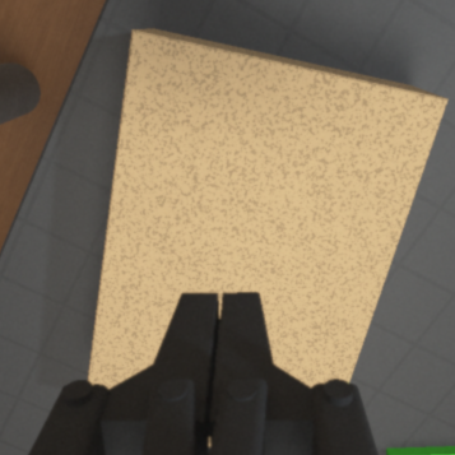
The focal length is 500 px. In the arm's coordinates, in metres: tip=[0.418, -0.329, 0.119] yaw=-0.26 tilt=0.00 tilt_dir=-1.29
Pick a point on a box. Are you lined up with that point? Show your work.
Box: pixel (255, 199)
Where the gripper would land: (233, 181)
Gap right in the picture ≈ 0.009 m
Gap up in the picture ≈ -0.008 m
Picture right, in the arm's axes = (cos(yaw), sin(yaw)) = (cos(-0.26), sin(-0.26)) = (0.966, -0.257)
Picture up, in the arm's axes = (-sin(yaw), cos(yaw)) = (0.257, 0.966)
Move = gap right * picture right + gap up * picture up = 0.009 * (0.966, -0.257) + (-0.008) * (0.257, 0.966) = (0.007, -0.010) m
Target = tip + move = (0.418, -0.329) + (0.007, -0.010) = (0.425, -0.339) m
Length of the move = sqrt(0.007^2 + (-0.010)^2) = 0.012 m
Lined up (within 0.02 m)? 0.012 < 0.02, so yes
